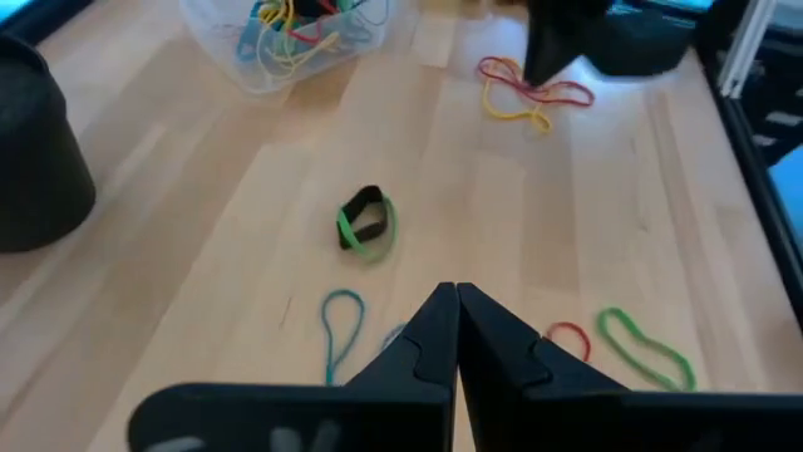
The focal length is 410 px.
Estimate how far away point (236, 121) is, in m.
0.363
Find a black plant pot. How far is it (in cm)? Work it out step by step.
Location: (45, 180)
Opposite edges: (47, 68), (47, 244)
Size in the image = 244 − 68 = 176 px
Real size ≈ 11.4 cm
Distance from the camera = focal length × real size ÷ size in the image = 410 × 11.4 ÷ 176 = 26.6 cm
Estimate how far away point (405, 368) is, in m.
0.062
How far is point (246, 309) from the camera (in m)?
0.270
